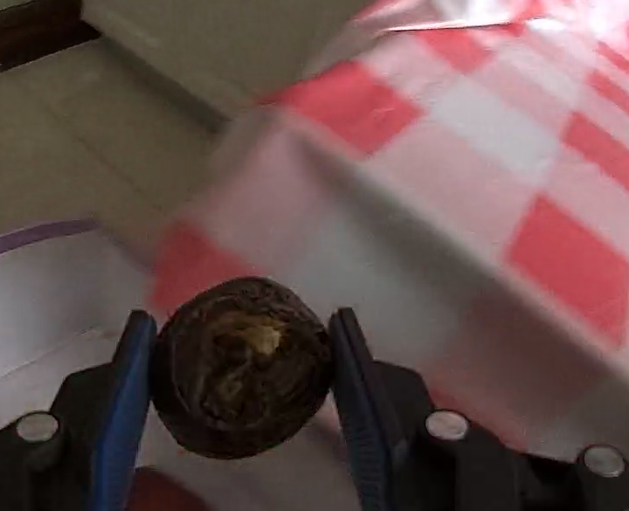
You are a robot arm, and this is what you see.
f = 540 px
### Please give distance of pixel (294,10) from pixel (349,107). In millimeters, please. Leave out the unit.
777

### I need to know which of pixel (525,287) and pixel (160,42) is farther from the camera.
pixel (160,42)

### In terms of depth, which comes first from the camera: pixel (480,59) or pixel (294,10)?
pixel (480,59)

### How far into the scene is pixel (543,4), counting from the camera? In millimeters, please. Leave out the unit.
354

